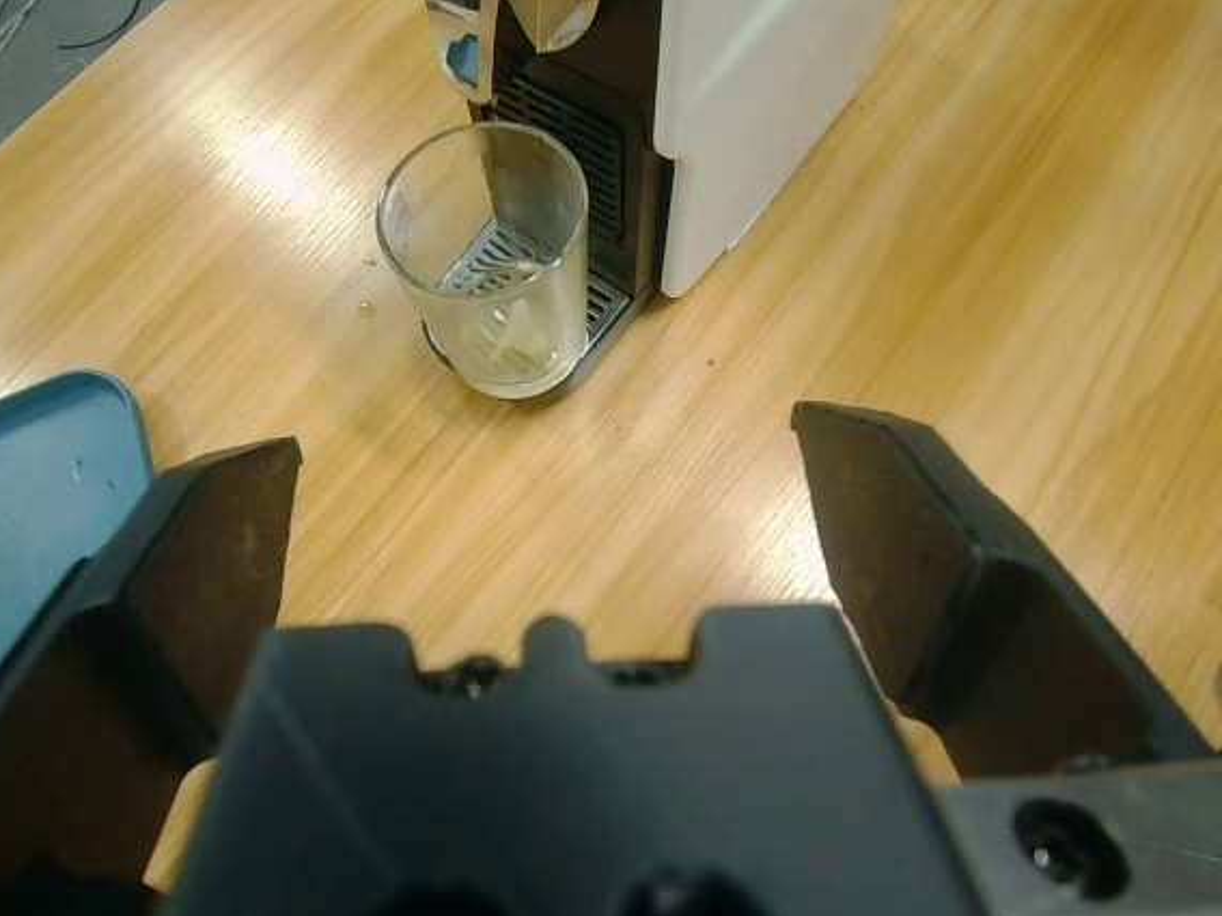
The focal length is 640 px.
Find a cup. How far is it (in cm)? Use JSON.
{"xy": [505, 244], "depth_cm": 30.8}
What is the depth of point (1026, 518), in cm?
27.4
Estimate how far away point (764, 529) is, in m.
0.283
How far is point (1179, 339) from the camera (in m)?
0.290
